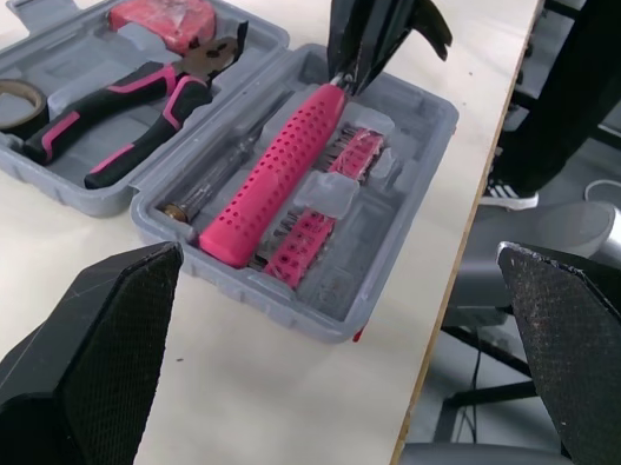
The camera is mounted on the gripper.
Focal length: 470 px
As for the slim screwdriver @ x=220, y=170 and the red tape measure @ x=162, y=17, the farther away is the red tape measure.
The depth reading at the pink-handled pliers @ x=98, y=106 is 25 cm.
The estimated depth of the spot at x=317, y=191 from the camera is 24 cm.
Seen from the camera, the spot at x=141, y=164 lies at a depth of 23 cm.
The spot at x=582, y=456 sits 7 cm from the camera.
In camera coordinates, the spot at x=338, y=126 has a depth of 29 cm.
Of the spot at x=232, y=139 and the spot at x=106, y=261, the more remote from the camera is the spot at x=232, y=139.
